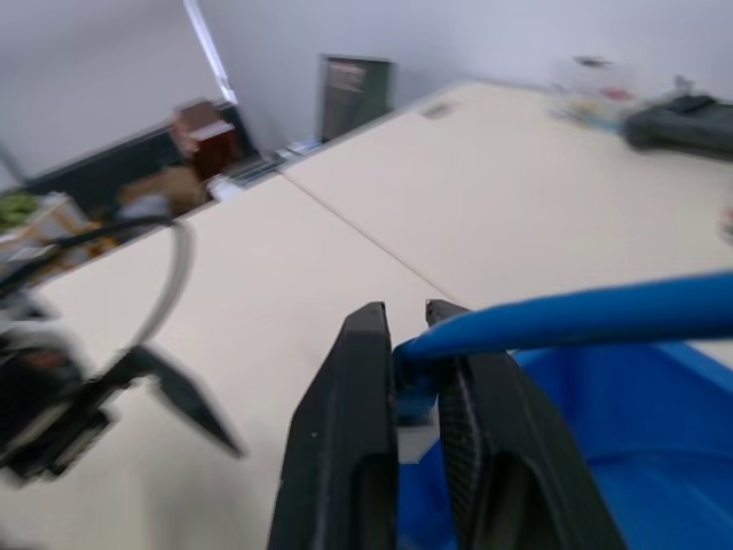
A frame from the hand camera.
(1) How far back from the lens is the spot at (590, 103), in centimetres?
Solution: around 60.8 centimetres
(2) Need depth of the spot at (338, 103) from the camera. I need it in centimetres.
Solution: around 102.7 centimetres
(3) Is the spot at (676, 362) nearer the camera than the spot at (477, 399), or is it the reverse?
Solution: the spot at (477, 399)
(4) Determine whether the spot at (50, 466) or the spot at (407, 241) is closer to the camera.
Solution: the spot at (50, 466)
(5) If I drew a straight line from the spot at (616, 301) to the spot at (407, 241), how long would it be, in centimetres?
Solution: around 45.3 centimetres
